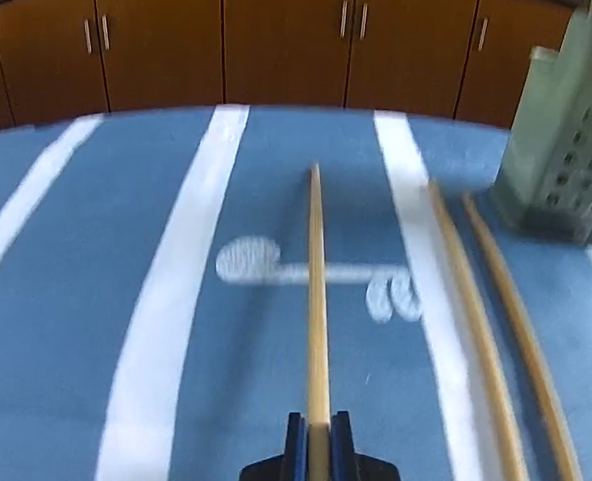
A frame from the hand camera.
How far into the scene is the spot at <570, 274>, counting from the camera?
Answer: 8.9 inches.
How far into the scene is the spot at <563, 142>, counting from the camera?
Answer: 8.2 inches.
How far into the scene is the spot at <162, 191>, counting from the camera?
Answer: 10.7 inches.
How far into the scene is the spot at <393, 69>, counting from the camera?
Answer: 51.8 inches.
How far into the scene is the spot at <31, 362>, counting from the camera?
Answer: 6.6 inches.
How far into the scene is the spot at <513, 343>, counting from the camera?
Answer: 7.3 inches.
